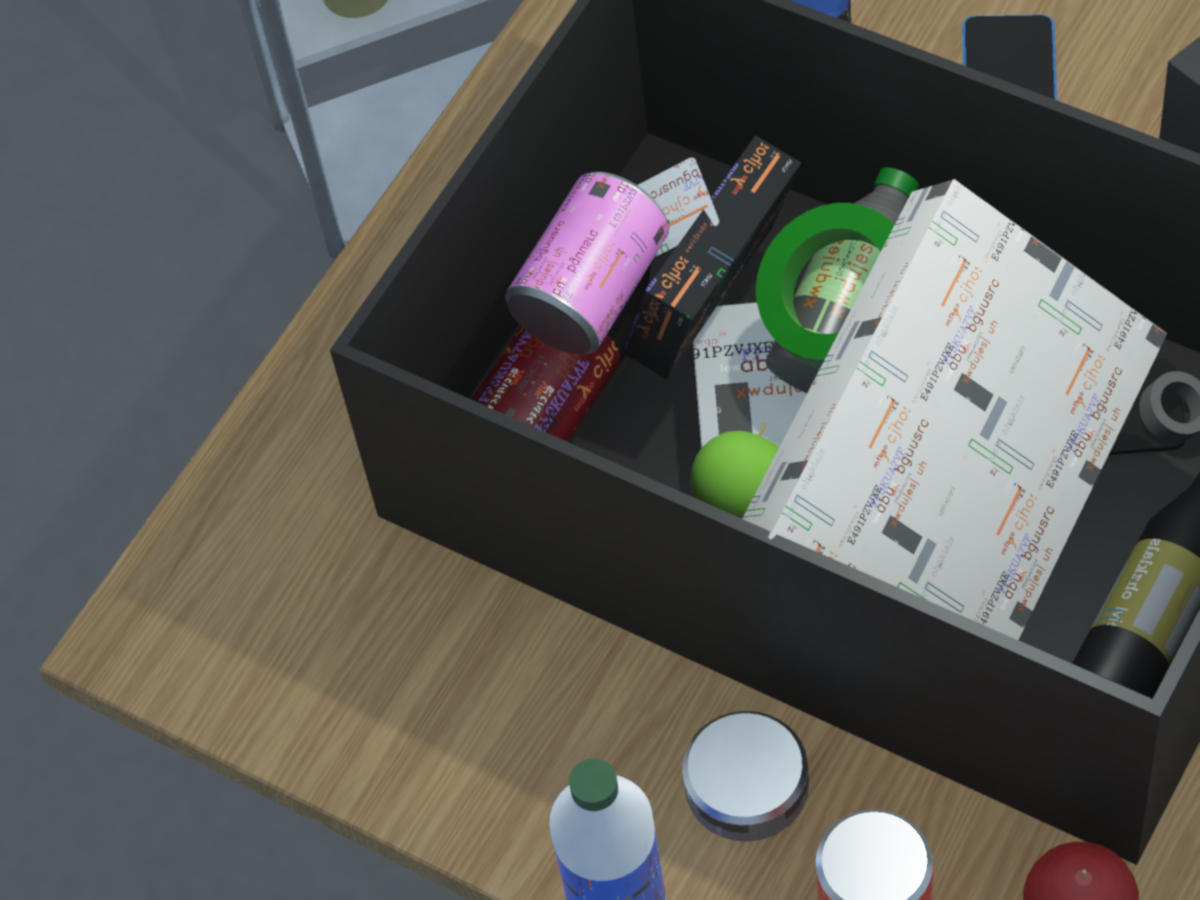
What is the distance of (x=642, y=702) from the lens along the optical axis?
213.2 cm

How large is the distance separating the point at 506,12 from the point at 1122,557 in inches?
60.92

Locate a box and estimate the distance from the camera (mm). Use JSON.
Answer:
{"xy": [959, 413], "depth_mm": 2000}

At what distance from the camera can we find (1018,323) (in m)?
2.023

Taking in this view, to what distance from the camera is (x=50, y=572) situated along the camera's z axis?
10.390ft

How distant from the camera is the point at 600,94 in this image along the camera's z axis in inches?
89.44

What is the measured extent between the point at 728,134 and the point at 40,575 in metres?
1.136

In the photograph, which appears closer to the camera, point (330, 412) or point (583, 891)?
point (583, 891)

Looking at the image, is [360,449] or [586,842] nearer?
[586,842]

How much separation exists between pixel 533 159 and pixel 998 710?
1.783 feet

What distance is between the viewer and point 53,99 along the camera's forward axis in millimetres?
3500

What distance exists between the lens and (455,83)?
344.6cm

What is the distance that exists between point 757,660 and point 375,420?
1.014 feet

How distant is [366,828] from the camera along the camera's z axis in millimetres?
2099

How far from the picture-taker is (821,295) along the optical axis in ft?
6.977

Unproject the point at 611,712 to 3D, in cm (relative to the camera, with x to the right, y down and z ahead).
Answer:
(0.8, 18.3, 213.0)

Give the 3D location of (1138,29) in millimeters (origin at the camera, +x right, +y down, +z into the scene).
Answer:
(424, -331, 2407)

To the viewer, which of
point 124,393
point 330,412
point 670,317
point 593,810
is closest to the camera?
point 593,810
